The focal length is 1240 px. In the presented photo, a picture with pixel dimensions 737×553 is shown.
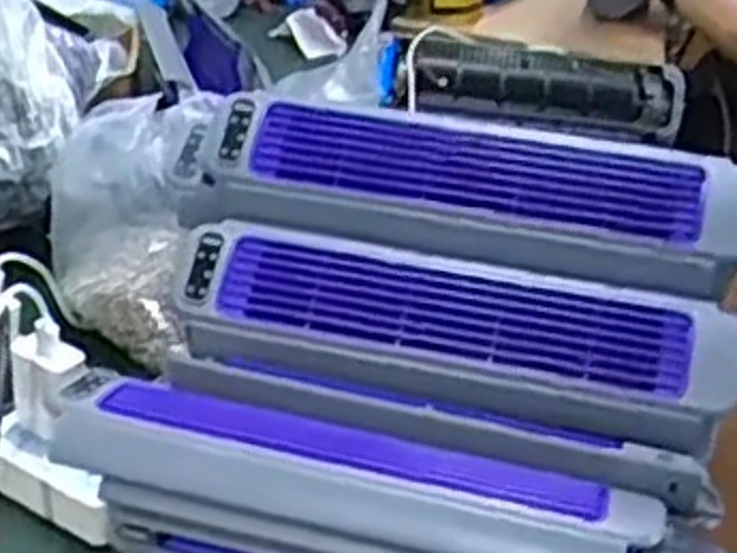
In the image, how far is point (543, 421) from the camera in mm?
643

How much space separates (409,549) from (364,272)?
0.16 meters

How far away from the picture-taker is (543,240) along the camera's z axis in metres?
0.69

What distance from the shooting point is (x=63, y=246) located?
34.48 inches

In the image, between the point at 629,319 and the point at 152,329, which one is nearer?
the point at 629,319

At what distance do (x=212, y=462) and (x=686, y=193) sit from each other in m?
0.28

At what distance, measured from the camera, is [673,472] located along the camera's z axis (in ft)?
1.97

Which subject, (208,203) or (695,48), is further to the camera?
(695,48)

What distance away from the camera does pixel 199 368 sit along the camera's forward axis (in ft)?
2.14

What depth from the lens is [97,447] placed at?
23.48 inches

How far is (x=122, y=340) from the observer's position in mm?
844

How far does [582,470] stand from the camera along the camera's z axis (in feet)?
2.01

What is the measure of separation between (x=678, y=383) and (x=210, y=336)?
251mm

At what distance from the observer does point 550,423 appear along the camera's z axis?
25.24 inches

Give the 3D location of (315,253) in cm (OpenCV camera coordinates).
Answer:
(-2.9, -1.3, 68.0)

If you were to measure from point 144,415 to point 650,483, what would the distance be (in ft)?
0.83

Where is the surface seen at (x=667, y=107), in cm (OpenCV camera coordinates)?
(29.1, -16.4, 121.4)

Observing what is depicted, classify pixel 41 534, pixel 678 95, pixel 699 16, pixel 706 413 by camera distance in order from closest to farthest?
pixel 706 413, pixel 41 534, pixel 678 95, pixel 699 16

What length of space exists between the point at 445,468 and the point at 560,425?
65mm

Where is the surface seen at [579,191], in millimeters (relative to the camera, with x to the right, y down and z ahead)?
(117, -47, 686)

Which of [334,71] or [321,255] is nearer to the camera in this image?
[321,255]

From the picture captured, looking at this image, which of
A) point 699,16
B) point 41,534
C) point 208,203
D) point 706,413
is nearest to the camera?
point 706,413

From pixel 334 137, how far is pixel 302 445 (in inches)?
7.62
